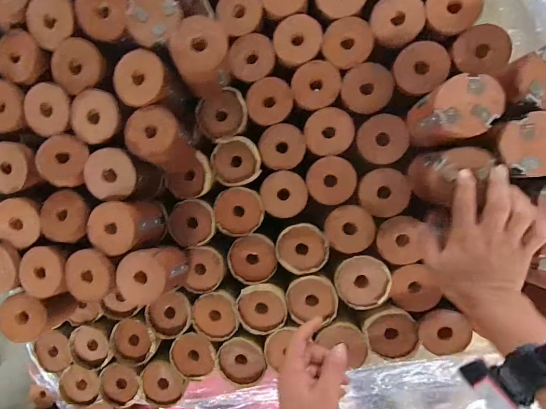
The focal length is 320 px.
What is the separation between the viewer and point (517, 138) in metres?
0.437

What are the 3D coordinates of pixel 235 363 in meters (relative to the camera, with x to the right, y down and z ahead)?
(-0.068, 0.277, 0.558)

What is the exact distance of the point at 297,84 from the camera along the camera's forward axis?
0.549 meters

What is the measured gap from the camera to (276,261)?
1.804ft

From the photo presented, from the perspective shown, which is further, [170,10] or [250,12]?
[250,12]

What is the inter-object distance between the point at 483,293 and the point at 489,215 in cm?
9.1

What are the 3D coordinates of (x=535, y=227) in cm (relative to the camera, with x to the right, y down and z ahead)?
(29.5, 2.6, 40.6)

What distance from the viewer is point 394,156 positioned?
0.543 m

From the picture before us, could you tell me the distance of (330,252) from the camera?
0.543m

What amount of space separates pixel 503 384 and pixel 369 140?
352mm

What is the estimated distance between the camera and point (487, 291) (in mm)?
403

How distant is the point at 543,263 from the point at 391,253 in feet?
0.573

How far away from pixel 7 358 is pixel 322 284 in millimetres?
1179

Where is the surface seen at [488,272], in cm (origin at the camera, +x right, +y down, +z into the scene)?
(24.6, 8.0, 40.7)

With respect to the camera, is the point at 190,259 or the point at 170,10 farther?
the point at 190,259

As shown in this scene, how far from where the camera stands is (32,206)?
18.46 inches

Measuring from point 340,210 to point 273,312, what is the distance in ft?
0.676

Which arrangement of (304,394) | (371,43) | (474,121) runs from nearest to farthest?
(304,394)
(474,121)
(371,43)

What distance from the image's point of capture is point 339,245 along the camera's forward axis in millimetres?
542

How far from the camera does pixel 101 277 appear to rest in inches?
17.81

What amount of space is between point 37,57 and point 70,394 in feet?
1.972

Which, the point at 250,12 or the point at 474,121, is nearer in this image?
the point at 474,121

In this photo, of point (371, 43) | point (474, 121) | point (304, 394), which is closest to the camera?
point (304, 394)
